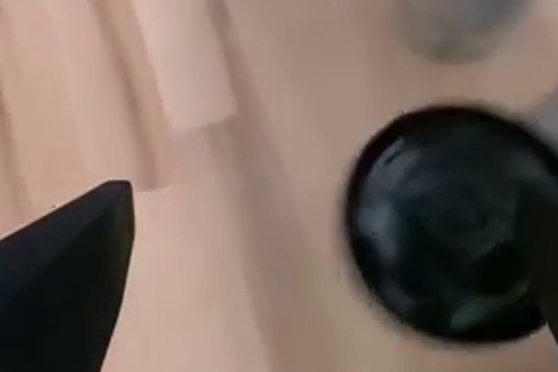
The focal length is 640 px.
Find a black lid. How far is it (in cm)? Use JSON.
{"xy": [446, 165], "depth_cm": 14.3}
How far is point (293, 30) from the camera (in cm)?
31.7
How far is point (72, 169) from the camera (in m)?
0.368
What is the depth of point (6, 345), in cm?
6.5
